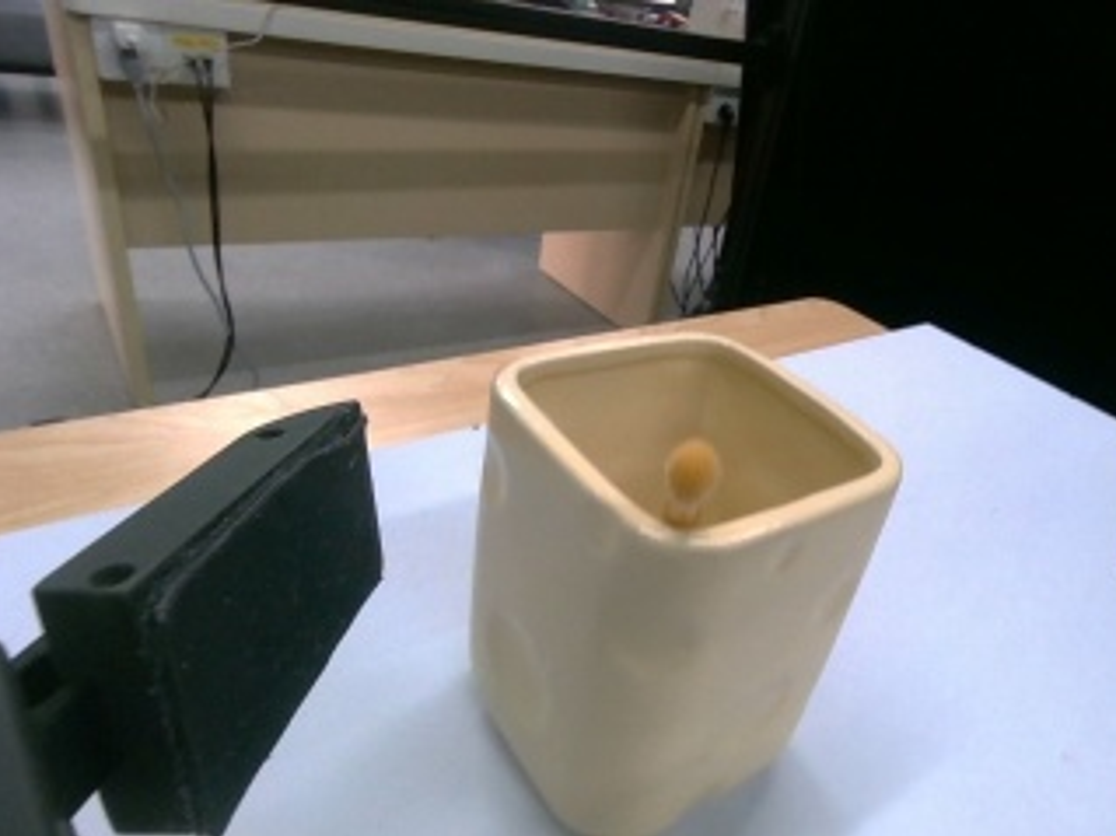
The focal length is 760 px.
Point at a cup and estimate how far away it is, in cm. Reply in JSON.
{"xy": [676, 578], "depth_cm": 14.9}
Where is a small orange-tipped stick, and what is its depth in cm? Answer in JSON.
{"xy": [690, 477], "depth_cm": 12.9}
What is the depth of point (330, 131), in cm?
137.3
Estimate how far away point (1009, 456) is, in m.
0.440
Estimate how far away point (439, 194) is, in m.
1.563
